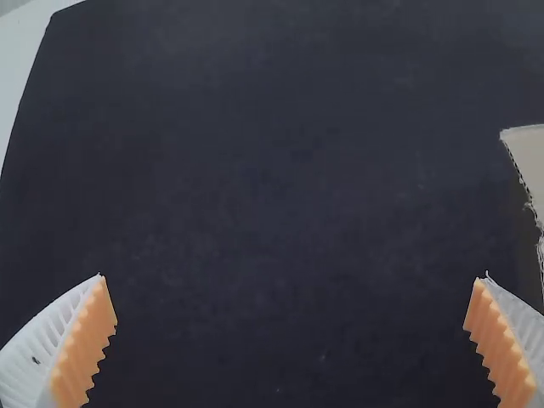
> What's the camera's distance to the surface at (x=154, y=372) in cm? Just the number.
29.1
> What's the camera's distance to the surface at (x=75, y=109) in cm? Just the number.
45.6
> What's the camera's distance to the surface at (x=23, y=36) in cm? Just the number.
59.8
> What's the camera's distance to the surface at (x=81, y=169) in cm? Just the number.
40.2
